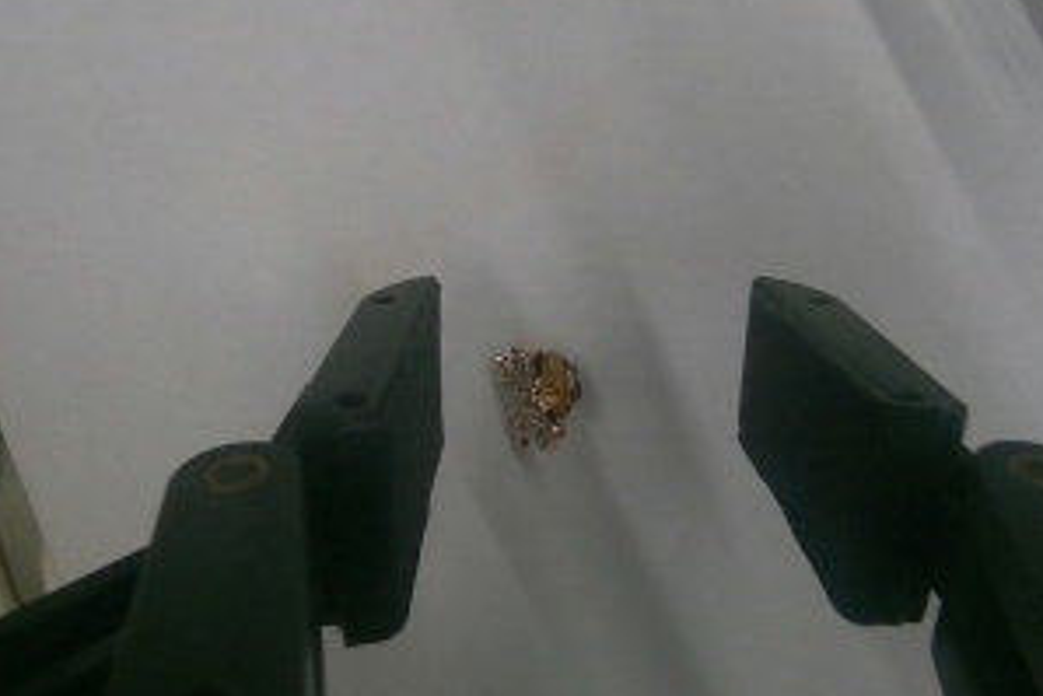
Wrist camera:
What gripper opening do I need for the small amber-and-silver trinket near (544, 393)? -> 13 mm
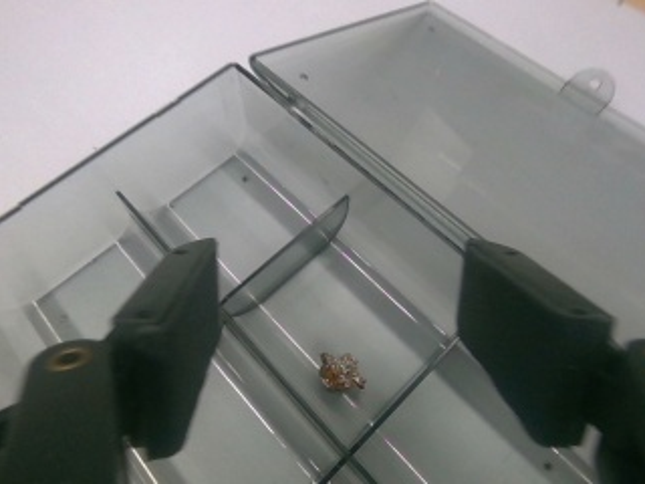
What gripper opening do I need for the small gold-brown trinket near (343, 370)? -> 14 mm
